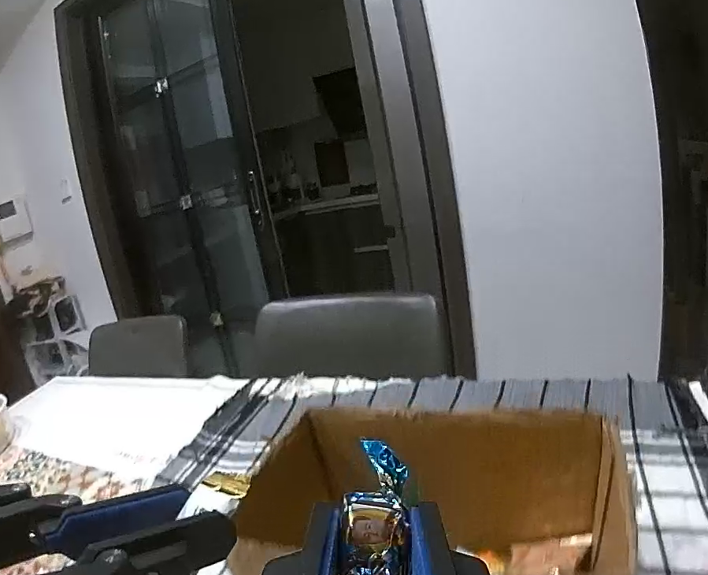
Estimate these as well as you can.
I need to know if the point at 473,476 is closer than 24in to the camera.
Yes.
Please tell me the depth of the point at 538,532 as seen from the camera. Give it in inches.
13.1in.
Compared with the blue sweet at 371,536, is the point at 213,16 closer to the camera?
No.
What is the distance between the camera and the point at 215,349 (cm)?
207.7cm.
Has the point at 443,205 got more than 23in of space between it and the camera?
Yes.
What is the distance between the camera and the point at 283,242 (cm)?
365.1cm.
